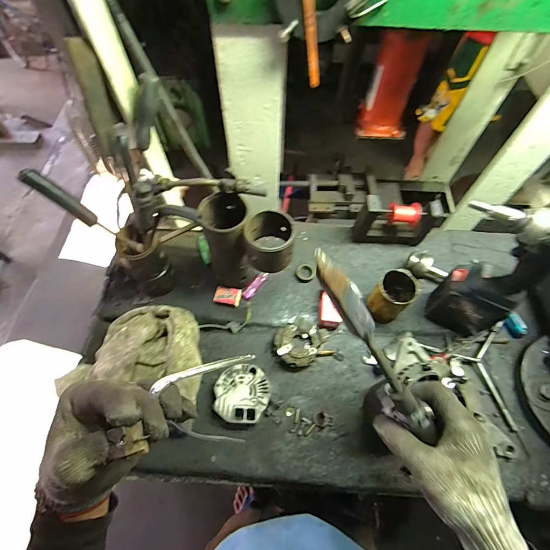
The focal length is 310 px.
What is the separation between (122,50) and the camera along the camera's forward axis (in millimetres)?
434

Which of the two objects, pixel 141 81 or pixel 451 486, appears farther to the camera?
pixel 141 81

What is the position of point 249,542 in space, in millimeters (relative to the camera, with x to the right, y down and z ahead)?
(-34, 364, 424)

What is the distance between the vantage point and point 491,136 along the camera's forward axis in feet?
3.547

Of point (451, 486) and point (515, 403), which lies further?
point (515, 403)

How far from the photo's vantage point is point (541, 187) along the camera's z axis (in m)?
1.013

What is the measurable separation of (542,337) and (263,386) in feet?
1.938

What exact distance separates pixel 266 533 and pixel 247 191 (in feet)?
1.725

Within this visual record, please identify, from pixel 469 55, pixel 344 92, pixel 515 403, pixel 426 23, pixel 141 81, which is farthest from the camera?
pixel 344 92

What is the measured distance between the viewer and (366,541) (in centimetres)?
65.2

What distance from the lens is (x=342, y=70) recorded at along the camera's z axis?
68.05 inches

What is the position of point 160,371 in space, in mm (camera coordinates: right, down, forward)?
(-207, 176, 563)

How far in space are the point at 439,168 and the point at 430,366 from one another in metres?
0.987

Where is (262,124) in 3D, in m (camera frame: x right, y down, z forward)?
(-0.029, -0.350, 0.719)

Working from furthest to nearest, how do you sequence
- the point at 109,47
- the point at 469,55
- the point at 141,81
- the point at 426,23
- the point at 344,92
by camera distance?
the point at 344,92 > the point at 469,55 > the point at 426,23 > the point at 141,81 > the point at 109,47

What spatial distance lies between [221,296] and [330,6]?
0.559 meters

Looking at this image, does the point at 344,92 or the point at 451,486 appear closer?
the point at 451,486

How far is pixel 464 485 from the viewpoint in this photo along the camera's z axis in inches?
10.60

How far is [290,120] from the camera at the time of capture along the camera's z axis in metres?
2.135

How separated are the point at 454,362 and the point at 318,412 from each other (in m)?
0.305

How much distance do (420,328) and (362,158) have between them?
166.0cm

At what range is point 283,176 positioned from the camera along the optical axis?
51.19 inches

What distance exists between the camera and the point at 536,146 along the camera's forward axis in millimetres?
706
